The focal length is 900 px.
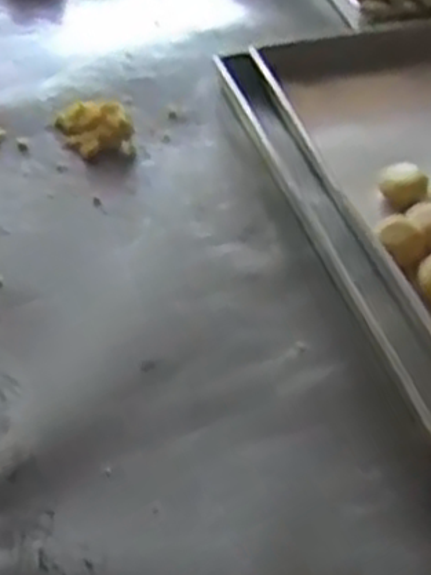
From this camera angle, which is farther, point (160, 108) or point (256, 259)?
point (160, 108)

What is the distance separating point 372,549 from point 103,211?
1.226 ft

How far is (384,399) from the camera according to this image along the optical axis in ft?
2.031

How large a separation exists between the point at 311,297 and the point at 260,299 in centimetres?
4.0

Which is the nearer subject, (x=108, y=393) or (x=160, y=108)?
(x=108, y=393)

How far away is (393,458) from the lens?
578mm

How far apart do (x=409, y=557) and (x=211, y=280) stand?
0.272 meters

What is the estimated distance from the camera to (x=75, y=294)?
0.681 metres

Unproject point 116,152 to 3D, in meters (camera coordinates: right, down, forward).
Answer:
(-0.087, -0.116, 0.829)

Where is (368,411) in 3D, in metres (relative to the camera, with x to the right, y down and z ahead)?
(0.105, 0.085, 0.611)

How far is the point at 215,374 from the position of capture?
2.072 ft

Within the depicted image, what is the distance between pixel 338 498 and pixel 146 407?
143 mm

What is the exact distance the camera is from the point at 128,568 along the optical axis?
500 mm

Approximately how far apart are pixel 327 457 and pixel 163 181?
0.328m

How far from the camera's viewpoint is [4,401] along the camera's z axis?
595mm

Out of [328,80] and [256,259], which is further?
[328,80]

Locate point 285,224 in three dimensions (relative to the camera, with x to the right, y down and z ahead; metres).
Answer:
(0.058, -0.050, 0.762)

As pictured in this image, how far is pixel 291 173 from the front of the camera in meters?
0.804

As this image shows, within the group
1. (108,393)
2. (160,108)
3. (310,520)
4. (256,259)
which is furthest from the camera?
(160,108)

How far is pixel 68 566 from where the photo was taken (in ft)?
1.640

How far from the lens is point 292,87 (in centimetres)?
90.5

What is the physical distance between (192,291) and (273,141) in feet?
0.698

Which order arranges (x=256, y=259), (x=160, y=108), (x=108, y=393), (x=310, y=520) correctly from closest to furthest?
(x=310, y=520), (x=108, y=393), (x=256, y=259), (x=160, y=108)
